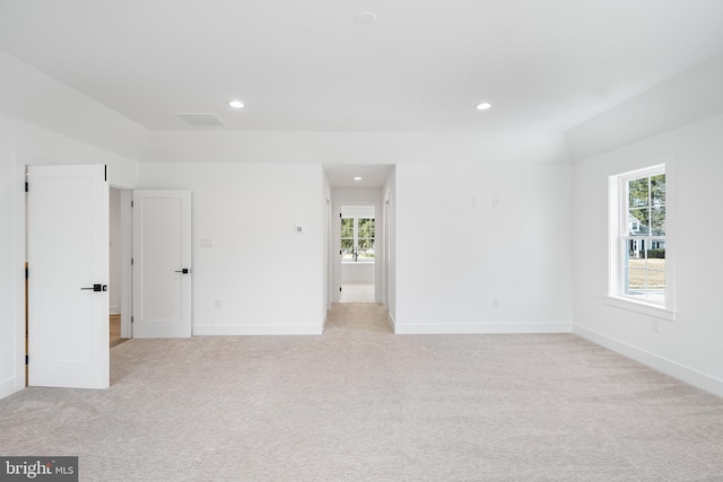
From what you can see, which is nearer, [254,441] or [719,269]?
[254,441]

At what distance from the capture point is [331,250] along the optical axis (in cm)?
782

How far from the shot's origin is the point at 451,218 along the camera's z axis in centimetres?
549

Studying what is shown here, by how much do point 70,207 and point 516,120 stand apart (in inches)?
185

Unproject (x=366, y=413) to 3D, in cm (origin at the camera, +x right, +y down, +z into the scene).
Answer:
(4, 134, 295)

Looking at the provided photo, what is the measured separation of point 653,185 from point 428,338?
3.22 m

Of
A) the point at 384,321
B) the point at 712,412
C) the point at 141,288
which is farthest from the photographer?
the point at 384,321

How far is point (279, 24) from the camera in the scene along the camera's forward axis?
2.44 metres

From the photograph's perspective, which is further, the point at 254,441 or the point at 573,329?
the point at 573,329

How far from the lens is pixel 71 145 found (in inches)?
159

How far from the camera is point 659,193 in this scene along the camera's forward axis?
4.18 m

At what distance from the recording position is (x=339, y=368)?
4.00 m

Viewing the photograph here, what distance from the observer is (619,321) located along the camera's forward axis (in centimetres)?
457

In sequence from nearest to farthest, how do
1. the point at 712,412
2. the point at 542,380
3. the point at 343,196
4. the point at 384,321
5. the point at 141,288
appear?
the point at 712,412
the point at 542,380
the point at 141,288
the point at 384,321
the point at 343,196

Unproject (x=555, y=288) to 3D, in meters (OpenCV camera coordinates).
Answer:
(2.82, 0.69, 5.53)

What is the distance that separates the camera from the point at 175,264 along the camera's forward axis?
527 cm

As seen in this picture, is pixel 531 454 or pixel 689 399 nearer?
pixel 531 454

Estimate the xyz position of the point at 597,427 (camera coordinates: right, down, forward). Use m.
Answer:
(1.69, 1.34, 2.72)

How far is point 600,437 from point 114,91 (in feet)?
16.1

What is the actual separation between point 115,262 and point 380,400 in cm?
588

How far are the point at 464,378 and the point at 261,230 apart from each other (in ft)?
11.0

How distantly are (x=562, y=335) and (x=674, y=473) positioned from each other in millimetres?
3323

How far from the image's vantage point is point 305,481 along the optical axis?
2119 millimetres
